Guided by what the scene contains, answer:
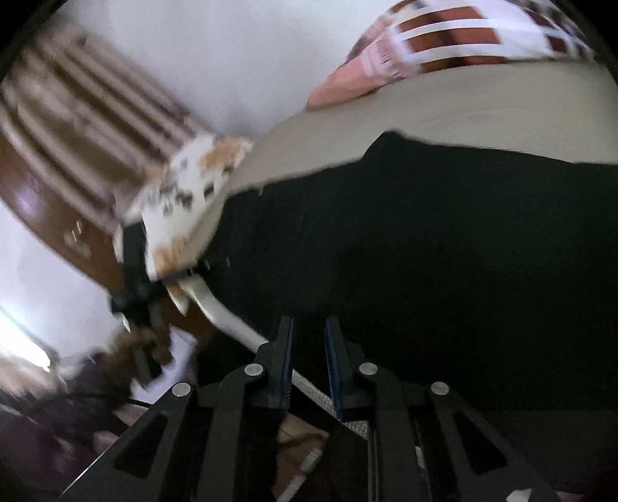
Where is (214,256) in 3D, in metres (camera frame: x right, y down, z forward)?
(-0.136, -0.010, 0.327)

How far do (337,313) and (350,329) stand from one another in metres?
0.02

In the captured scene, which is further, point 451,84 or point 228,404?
point 451,84

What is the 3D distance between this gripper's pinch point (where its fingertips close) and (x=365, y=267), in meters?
0.07

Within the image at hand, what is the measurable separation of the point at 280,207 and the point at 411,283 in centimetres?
18.9

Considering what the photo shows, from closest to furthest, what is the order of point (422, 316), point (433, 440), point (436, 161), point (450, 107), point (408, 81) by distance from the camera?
point (433, 440) → point (422, 316) → point (436, 161) → point (450, 107) → point (408, 81)

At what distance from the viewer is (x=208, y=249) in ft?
1.14

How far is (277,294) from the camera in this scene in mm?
218

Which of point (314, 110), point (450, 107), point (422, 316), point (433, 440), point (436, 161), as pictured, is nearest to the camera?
point (433, 440)

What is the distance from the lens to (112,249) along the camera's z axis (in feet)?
2.98

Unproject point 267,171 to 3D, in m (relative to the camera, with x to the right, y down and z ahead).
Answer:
(-0.087, -0.195, 0.479)

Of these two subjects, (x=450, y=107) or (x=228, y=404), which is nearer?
(x=228, y=404)

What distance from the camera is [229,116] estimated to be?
912 millimetres

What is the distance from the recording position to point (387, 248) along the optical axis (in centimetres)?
16.3

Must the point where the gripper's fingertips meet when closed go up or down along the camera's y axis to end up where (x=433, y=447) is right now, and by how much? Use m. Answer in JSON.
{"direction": "down", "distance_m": 0.019}

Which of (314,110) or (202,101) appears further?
(202,101)

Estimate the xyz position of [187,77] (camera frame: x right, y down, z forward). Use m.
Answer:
(-0.540, -0.832, 0.718)

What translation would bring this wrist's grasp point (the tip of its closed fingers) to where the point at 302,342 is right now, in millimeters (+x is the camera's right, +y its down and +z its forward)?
(-6, 26, 49)

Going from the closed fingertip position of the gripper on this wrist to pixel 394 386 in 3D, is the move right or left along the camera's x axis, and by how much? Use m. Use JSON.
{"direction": "right", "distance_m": 0.028}

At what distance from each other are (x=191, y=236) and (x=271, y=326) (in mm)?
544

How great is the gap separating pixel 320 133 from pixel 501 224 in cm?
40.0

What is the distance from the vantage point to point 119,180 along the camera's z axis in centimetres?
80.2

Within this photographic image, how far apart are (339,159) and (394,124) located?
96 millimetres

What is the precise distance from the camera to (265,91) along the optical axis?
0.72 metres

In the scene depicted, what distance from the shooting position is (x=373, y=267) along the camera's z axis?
0.541 ft

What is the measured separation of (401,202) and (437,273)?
68 millimetres

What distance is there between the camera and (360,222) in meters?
0.19
